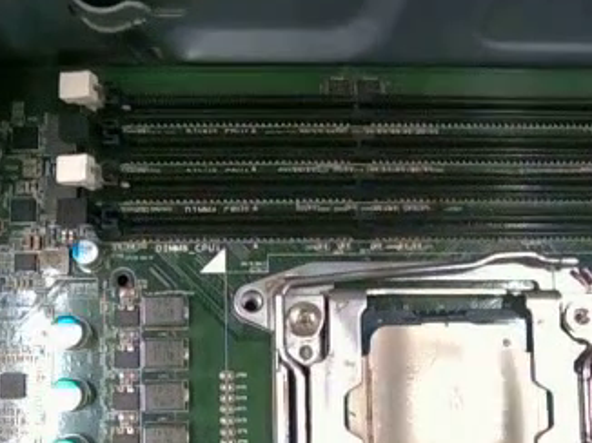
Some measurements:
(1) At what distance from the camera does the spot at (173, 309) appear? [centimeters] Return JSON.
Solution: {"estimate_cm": 17.4}
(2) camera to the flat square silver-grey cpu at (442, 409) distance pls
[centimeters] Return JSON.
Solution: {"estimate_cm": 17.3}
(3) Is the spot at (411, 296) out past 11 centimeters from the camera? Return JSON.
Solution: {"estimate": true}
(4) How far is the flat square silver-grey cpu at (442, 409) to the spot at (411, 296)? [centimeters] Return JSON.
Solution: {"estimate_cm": 2.9}
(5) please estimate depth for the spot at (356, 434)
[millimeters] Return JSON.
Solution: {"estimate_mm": 172}
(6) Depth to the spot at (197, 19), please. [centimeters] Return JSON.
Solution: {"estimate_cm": 18.4}
